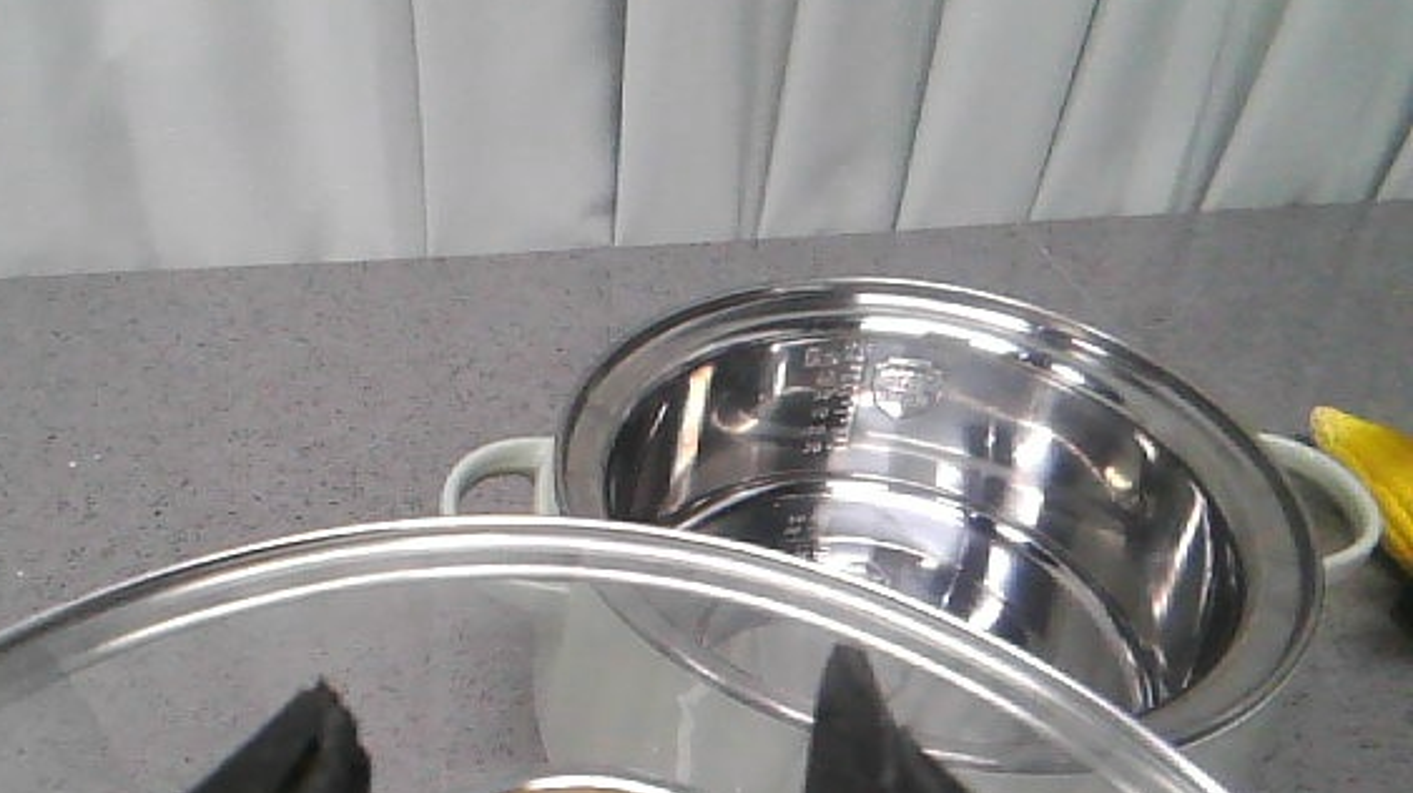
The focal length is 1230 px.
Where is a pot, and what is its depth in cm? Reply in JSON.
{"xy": [975, 455], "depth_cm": 48.2}
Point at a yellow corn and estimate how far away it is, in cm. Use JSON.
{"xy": [1376, 452], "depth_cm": 58.1}
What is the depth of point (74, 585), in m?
0.527
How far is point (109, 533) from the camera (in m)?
0.553
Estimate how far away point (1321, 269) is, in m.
0.790
